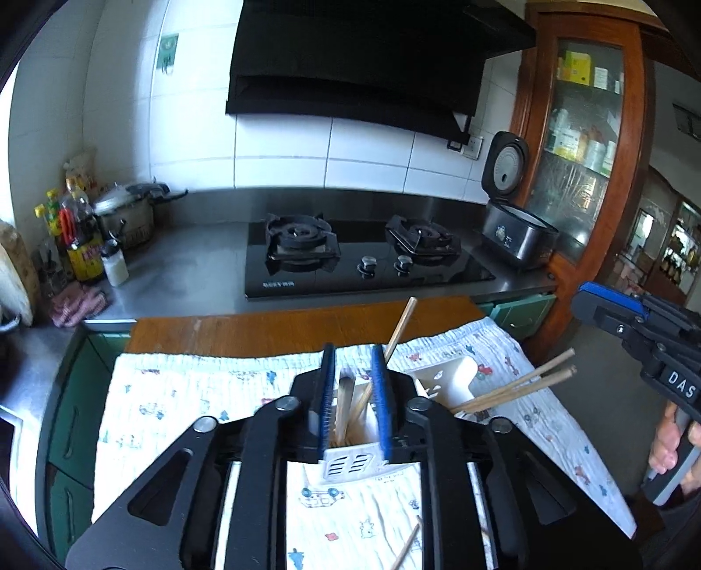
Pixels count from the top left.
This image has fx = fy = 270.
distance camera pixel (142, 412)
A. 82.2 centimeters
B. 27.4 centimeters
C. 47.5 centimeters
B

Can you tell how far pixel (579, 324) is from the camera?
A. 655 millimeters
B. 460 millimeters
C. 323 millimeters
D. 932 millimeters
D

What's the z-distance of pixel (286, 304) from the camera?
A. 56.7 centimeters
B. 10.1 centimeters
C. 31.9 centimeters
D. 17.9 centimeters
A

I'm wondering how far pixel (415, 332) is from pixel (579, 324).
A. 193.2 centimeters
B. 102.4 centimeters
B

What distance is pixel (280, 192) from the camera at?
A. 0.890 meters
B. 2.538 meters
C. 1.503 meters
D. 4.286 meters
A

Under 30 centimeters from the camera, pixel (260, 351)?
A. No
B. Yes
A

